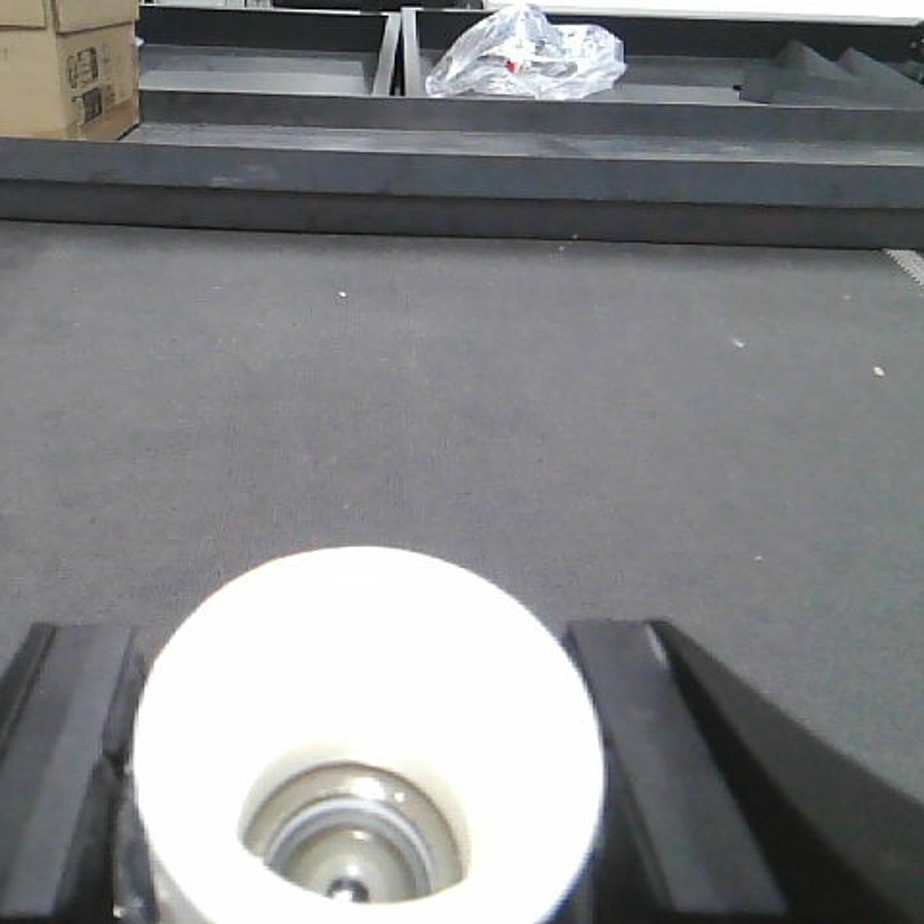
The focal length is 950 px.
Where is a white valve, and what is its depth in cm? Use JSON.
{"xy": [368, 713], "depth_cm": 11.1}
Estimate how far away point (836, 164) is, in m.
0.838
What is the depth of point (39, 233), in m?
0.874
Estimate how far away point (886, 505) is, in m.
0.576
